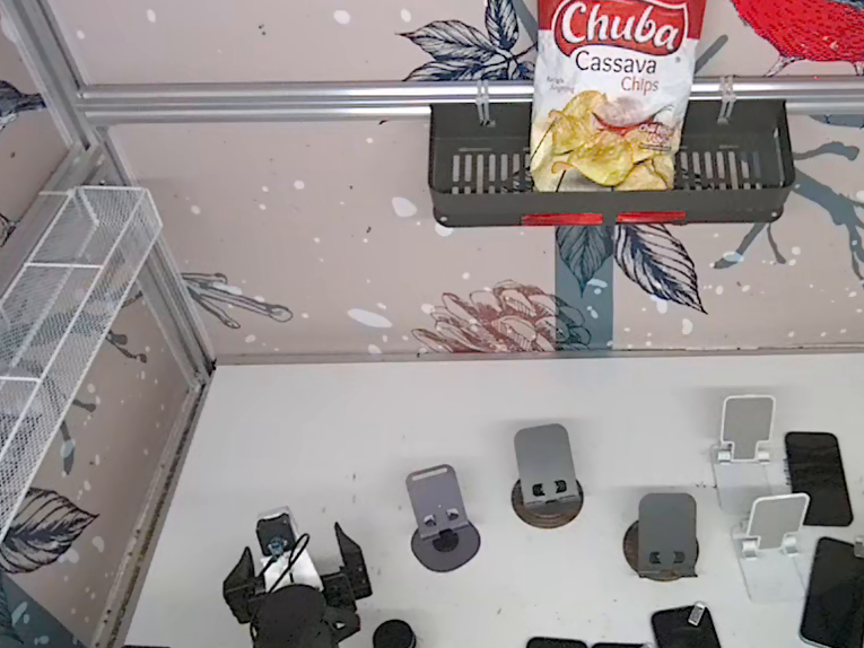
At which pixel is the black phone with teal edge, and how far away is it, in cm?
(829, 623), 95.0 cm
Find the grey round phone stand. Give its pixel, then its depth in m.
(445, 540), 1.024 m
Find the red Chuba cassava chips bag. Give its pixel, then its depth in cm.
(608, 108), 87.4 cm
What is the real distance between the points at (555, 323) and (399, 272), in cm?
24.3
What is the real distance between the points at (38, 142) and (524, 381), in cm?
67.9
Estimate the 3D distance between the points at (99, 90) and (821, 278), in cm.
96.0
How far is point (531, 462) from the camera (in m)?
1.017
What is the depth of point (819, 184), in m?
1.074
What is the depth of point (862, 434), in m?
1.141
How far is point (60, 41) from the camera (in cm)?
89.6
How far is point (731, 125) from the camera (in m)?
0.965
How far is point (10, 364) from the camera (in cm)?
79.8
